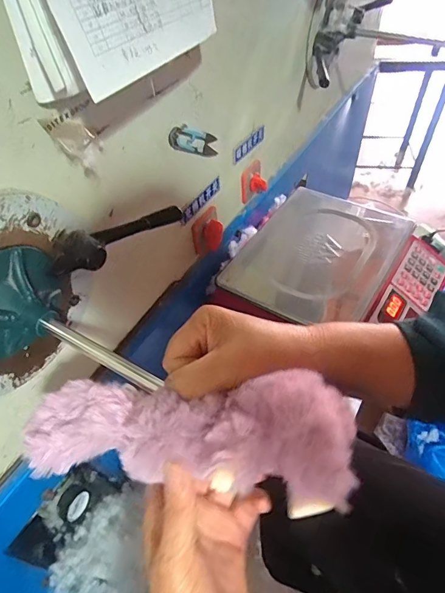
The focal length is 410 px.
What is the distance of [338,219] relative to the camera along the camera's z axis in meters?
0.717

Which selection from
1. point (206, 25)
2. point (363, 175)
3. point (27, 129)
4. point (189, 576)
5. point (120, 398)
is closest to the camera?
point (189, 576)

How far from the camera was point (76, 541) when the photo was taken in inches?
25.50

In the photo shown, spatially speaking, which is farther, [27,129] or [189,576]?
[27,129]

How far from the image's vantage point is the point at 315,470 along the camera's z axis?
0.736ft

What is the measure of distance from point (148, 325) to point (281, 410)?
444 millimetres

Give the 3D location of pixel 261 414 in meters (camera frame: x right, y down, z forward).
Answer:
(0.023, 0.071, 0.246)

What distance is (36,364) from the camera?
42.4cm

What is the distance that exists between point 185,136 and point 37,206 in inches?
9.14

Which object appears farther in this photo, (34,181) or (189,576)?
(34,181)

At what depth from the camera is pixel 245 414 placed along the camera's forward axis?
237mm

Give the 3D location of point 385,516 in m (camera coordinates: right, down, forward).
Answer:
(0.162, 0.218, 0.404)

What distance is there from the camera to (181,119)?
50.1 cm

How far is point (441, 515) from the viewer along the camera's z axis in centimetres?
39.9

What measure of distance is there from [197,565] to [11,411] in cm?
27.9

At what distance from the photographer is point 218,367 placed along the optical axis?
0.872 feet

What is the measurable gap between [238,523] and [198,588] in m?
0.061

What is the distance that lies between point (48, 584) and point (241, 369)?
0.561 metres

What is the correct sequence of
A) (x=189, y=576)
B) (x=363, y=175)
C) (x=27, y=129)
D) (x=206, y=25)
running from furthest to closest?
(x=363, y=175) → (x=206, y=25) → (x=27, y=129) → (x=189, y=576)

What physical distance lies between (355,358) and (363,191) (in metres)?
1.524

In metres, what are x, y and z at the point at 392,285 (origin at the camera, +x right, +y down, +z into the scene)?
(0.275, -0.018, 0.660)

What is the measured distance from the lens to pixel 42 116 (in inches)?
13.27

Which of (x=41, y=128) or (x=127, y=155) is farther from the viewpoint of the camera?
(x=127, y=155)
